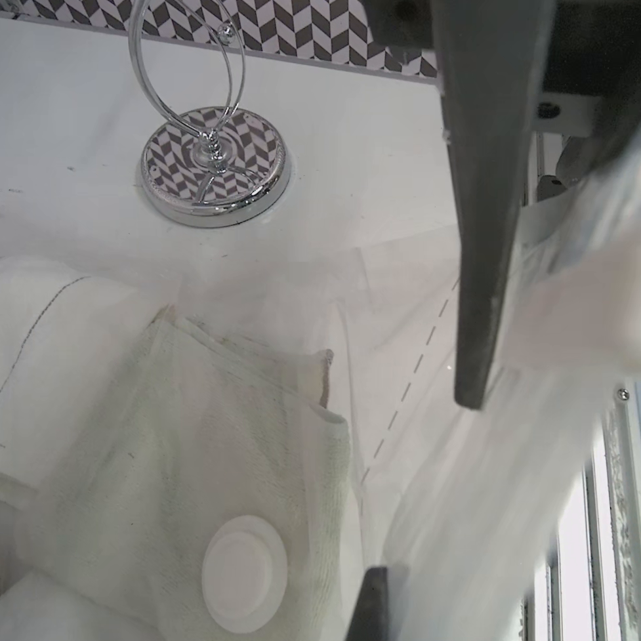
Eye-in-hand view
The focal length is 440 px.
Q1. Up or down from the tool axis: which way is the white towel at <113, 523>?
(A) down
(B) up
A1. A

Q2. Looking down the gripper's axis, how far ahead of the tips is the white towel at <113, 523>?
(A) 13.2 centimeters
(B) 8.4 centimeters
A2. A

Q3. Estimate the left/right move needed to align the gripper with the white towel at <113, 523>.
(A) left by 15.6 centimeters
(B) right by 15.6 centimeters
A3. A

